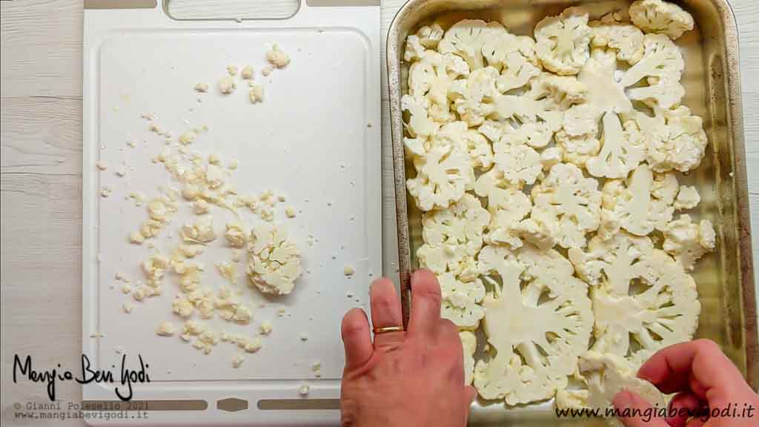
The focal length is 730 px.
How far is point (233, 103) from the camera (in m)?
0.64
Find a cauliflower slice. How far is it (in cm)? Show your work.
Location: (531, 325)
Edge pixels: (525, 402), (536, 248)
Apparent size = √((536 − 525)² + (402 − 248)²) = 154 px
Actual size ≈ 12.0 cm
Distance from the camera = focal length × actual size / apparent size = 730 × 12.0 / 154 = 56.9 cm
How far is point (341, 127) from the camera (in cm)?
63.3
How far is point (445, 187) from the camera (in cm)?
56.1
